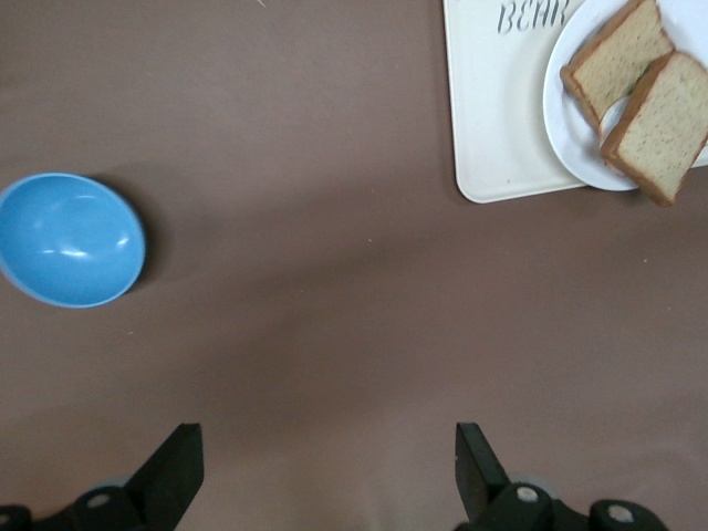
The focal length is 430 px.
### How far is the blue bowl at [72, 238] from where the fingertips are (inches)?
The straight-line distance between the gripper tips and the blue bowl is 16.8 in.

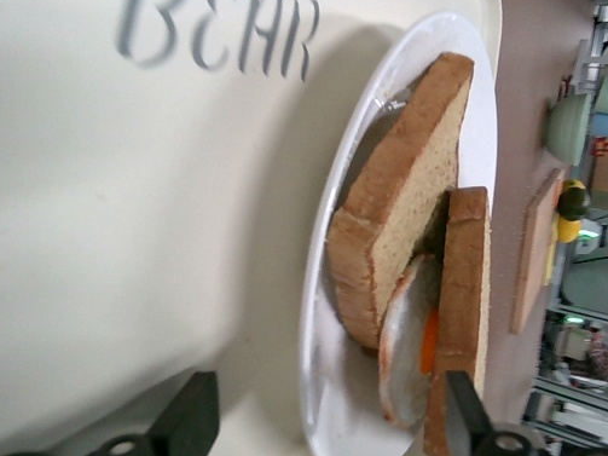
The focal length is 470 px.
### How far is the plate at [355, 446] from where the fingertips are (inches)?
The straight-line distance between the gripper tips and the plate is 2.9 in.

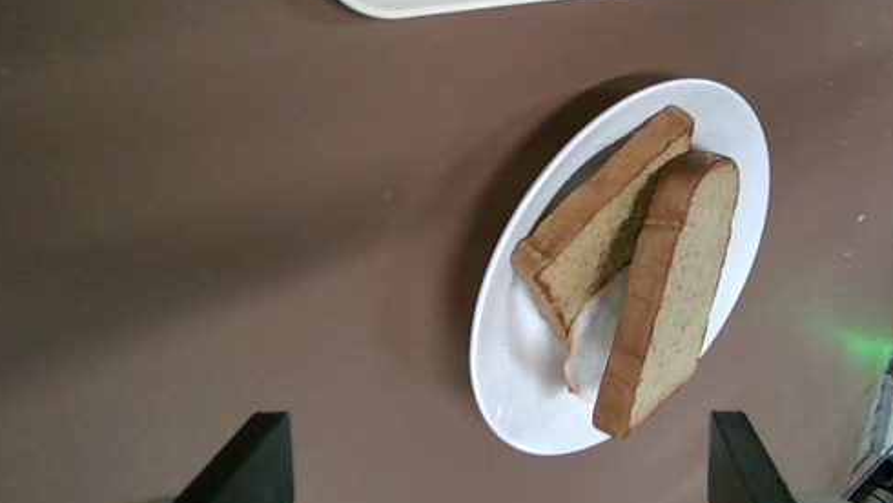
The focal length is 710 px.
### How far is the round white plate at [531, 410] from where the fingertips are (inches)?
The straight-line distance between the gripper tips and the round white plate at [531, 410] is 8.7 in.

